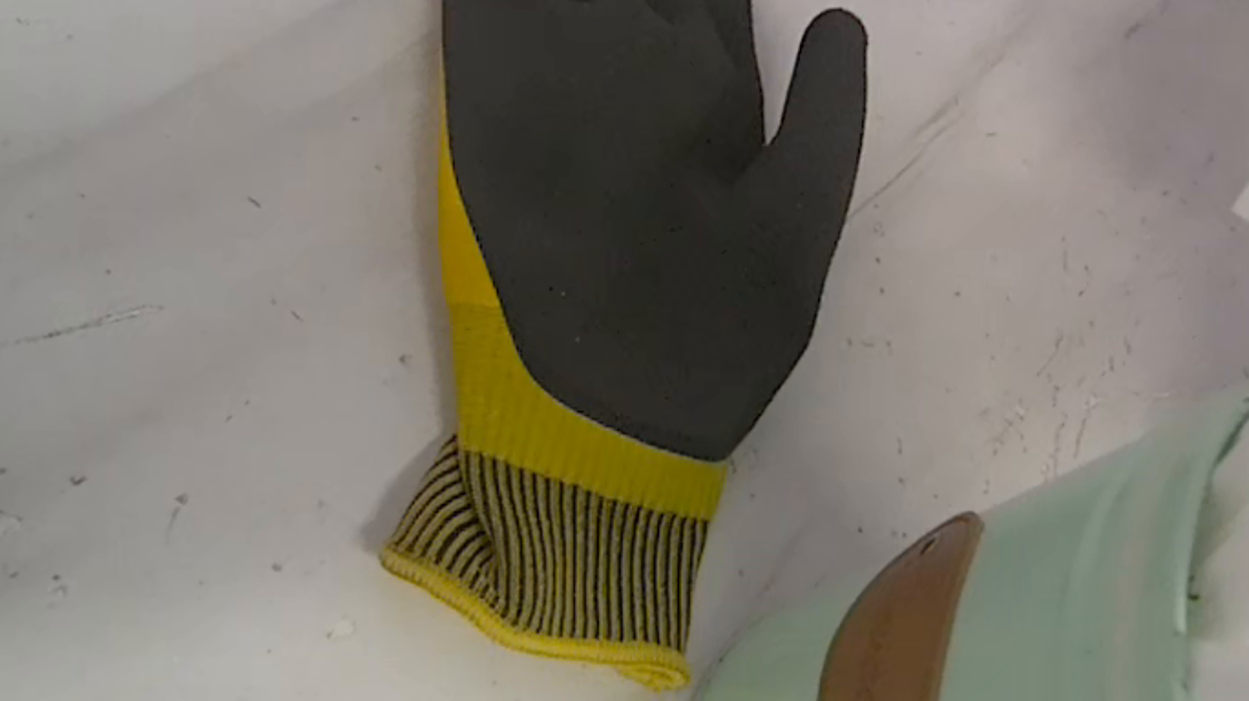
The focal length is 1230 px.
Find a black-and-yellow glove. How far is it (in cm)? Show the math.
Location: (640, 230)
Edge pixels: (439, 206), (835, 248)
Size in the image = sqrt((835 - 439)^2 + (248 - 206)^2) = 398 px
Real size ≈ 10.1 cm
Depth = focal length * real size / size in the image = 1230 * 10.1 / 398 = 31.2 cm
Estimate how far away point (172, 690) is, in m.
0.248
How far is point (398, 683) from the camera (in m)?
0.268
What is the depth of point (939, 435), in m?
0.354
